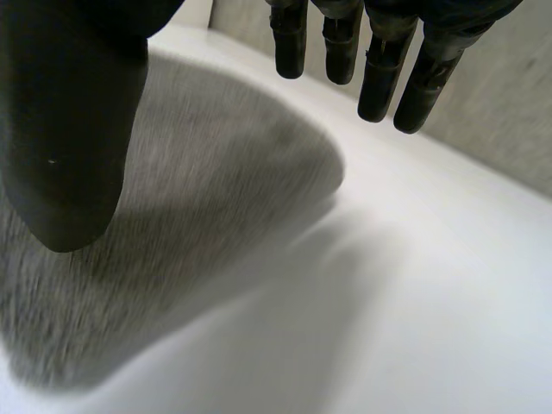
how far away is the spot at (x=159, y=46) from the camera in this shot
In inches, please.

22.8 in

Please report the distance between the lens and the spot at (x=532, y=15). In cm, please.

45.9 cm

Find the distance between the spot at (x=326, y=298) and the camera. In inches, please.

8.8 in

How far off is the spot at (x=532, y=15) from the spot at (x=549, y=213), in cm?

26.9 cm

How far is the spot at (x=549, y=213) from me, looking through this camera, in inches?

17.7 in

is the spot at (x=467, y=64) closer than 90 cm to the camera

yes

